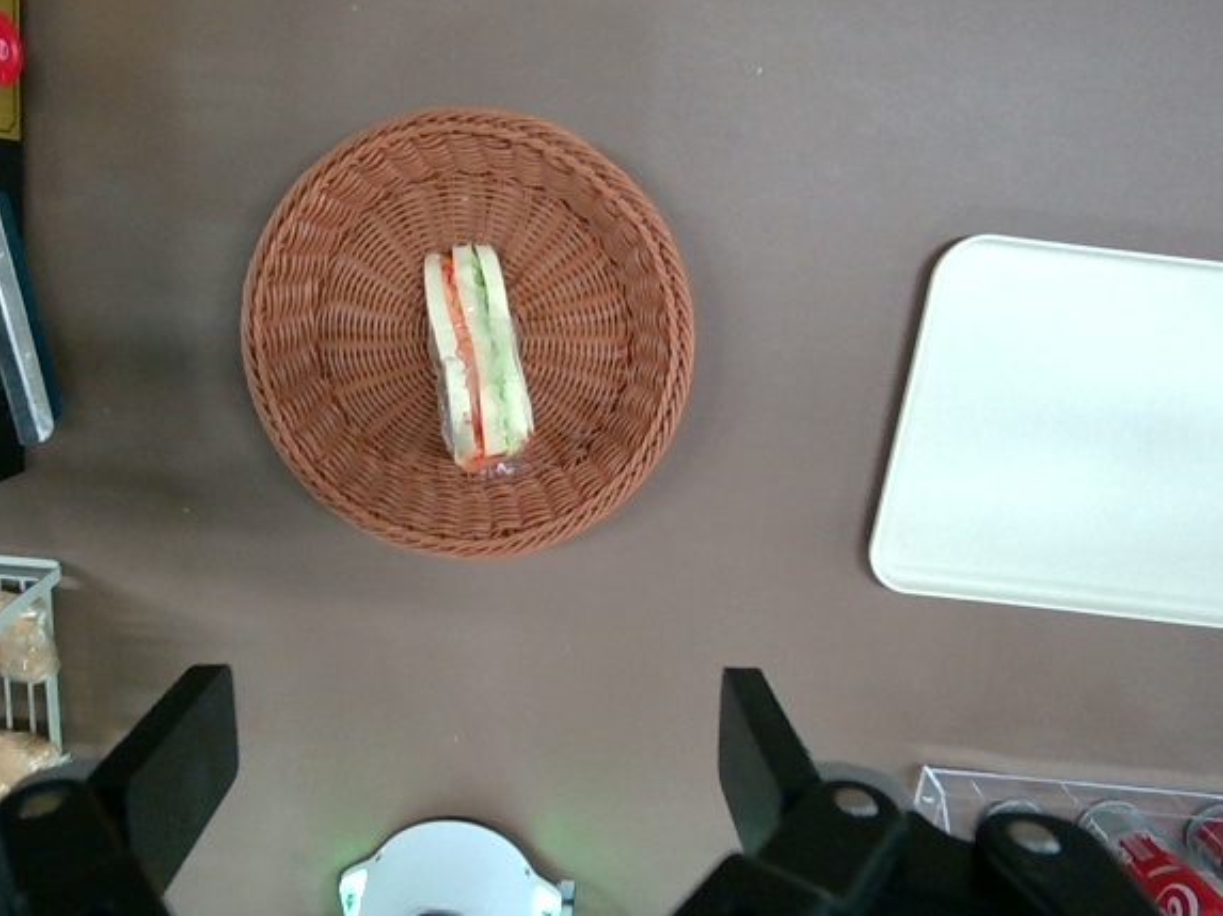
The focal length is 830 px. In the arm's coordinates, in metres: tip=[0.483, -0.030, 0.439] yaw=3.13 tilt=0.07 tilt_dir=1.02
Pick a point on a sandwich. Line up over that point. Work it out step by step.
Sandwich: at (477, 357)
Spot straight below the gripper: (547, 351)
Offset right in the image ≈ -0.040 m
Offset up in the image ≈ 0.009 m
Image right, in the arm's axes = (cos(yaw), sin(yaw)) = (cos(3.13), sin(3.13)) = (-1.000, 0.012)
Image up, in the arm's axes = (-sin(yaw), cos(yaw)) = (-0.012, -1.000)
Move = offset right * image right + offset up * image up = -0.040 * (-1.000, 0.012) + 0.009 * (-0.012, -1.000) = (0.040, -0.009) m
New position = tip + move = (0.483, -0.030) + (0.040, -0.009) = (0.523, -0.039) m
Distance to move = sqrt(0.040^2 + (-0.009)^2) = 0.041 m
Lined up before the move (within 0.02 m)? 0.041 >= 0.02, so no
